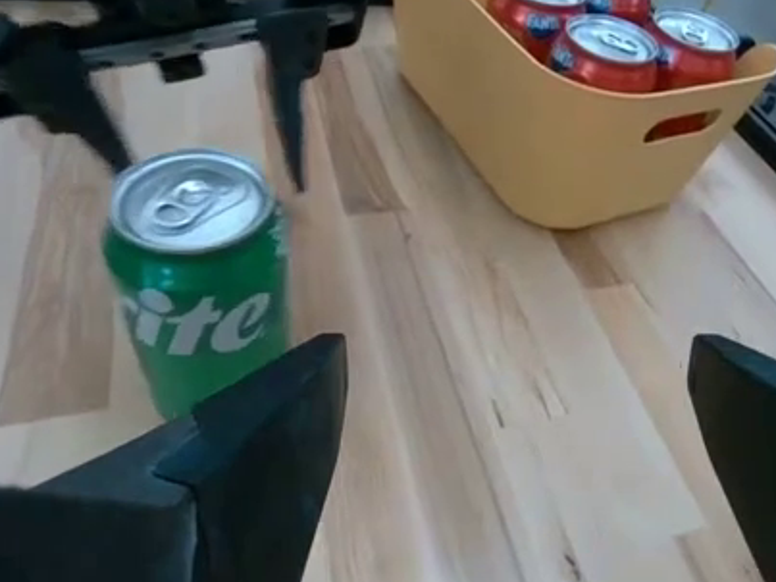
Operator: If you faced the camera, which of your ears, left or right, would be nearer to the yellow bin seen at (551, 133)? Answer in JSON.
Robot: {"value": "left"}
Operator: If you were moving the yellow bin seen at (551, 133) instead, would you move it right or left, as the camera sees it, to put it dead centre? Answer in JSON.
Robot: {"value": "left"}
